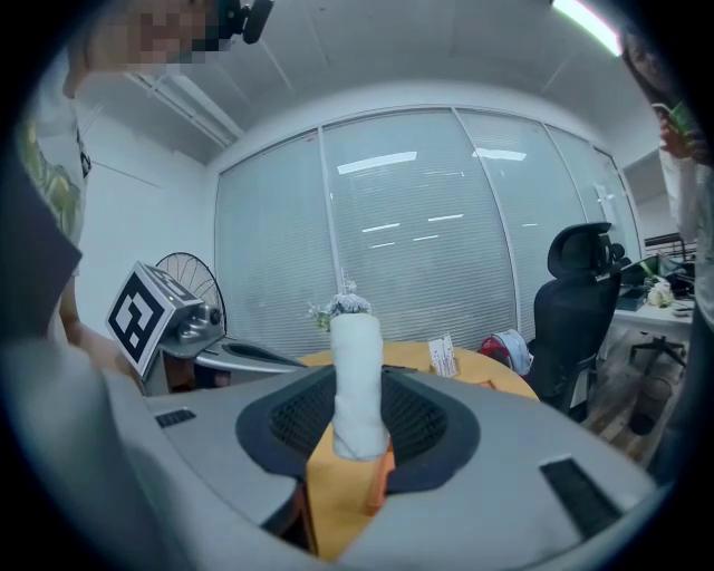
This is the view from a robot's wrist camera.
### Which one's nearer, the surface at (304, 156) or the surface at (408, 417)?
surface at (408, 417)

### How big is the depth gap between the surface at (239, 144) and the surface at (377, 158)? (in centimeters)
22

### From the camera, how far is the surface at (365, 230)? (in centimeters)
101

